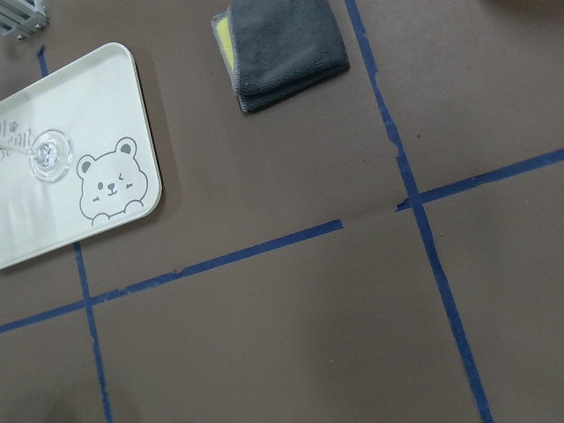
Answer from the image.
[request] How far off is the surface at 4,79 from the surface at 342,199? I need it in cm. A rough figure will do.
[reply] 51
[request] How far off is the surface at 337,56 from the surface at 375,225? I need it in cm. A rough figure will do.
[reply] 17
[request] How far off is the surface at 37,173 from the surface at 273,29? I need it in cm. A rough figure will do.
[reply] 36
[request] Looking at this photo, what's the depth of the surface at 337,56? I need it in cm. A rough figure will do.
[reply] 40
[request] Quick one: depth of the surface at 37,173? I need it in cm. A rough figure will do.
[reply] 54
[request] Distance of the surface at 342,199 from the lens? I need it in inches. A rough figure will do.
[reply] 16
